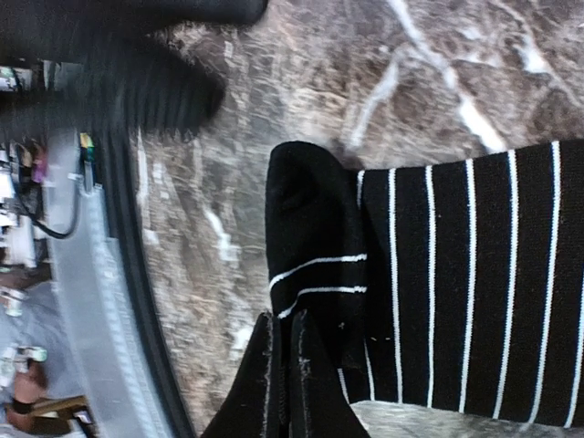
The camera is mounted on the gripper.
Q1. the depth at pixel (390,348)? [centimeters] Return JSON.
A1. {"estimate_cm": 8.7}

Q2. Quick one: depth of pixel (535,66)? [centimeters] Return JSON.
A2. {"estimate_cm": 5.7}

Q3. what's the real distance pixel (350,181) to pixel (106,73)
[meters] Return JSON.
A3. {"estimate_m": 0.073}

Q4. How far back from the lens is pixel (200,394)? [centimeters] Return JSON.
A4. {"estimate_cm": 17.3}

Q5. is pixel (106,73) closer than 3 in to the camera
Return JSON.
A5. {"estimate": true}

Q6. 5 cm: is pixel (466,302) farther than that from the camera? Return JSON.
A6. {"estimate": true}

